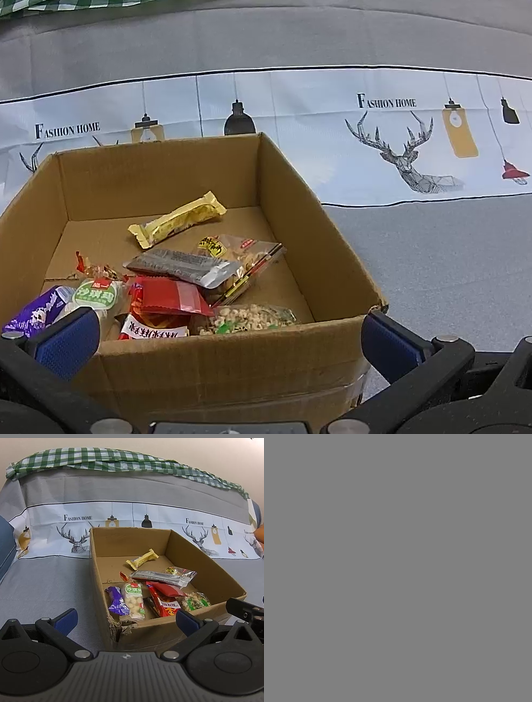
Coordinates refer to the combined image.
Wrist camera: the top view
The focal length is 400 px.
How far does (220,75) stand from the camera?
69.8 centimetres

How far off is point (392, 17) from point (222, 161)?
0.522 meters

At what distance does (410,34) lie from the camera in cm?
74.8

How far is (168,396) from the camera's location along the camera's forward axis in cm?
21.0

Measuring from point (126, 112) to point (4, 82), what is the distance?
0.848ft

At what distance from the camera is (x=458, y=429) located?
2.15 inches

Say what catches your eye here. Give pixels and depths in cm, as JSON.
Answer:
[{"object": "sofa", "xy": [476, 266], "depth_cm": 46.7}, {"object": "snacks", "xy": [174, 287], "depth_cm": 32.0}, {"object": "cardboard box", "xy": [218, 368], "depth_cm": 20.7}]

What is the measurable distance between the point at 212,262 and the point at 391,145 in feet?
1.667

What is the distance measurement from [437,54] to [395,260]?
1.751 feet

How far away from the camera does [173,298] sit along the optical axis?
30.4cm

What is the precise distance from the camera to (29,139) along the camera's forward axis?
0.642 m

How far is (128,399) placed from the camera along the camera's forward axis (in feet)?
0.672

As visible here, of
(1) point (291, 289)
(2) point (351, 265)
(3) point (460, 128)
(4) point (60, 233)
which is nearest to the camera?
(2) point (351, 265)

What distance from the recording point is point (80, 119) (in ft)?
2.187

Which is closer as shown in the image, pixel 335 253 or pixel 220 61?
pixel 335 253

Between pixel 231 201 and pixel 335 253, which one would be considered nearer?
pixel 335 253

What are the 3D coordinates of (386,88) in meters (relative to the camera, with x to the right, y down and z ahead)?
(0.242, -0.251, 0.746)

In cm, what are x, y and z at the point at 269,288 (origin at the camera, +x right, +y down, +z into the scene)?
(0.4, 7.0, 39.4)
